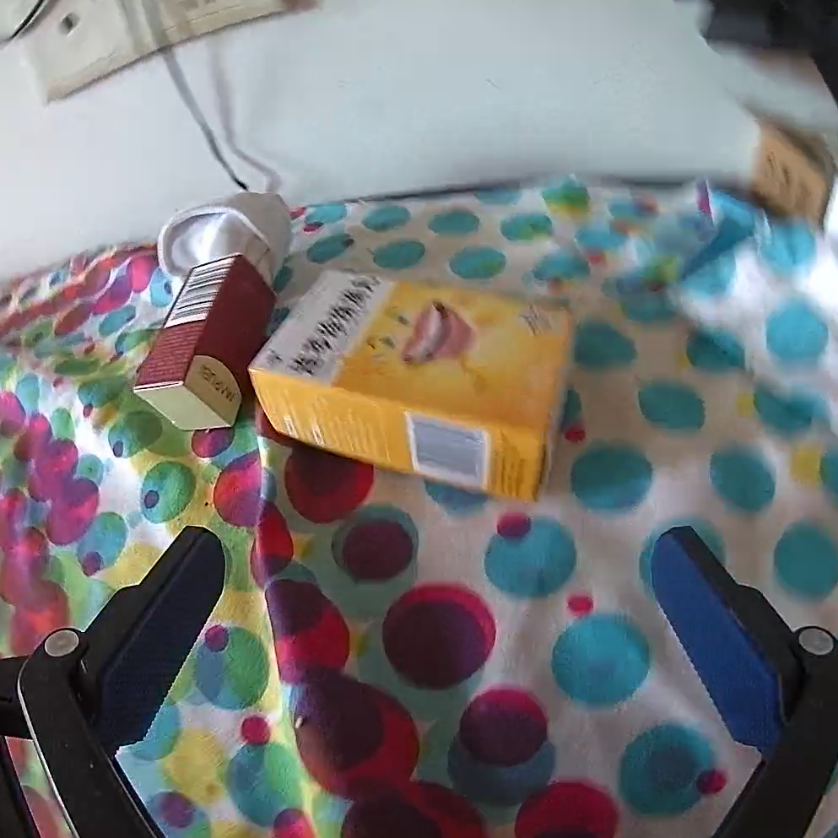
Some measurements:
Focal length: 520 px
Operator: Does the sock @ (224, 230) appear somewhere other than right of the photo's centre?
[A] no
[B] yes
Robot: B
Operator: Is the strip of image to the left of the sock @ (224, 230) narrower than the strip to its right?
[A] yes
[B] no
Robot: A
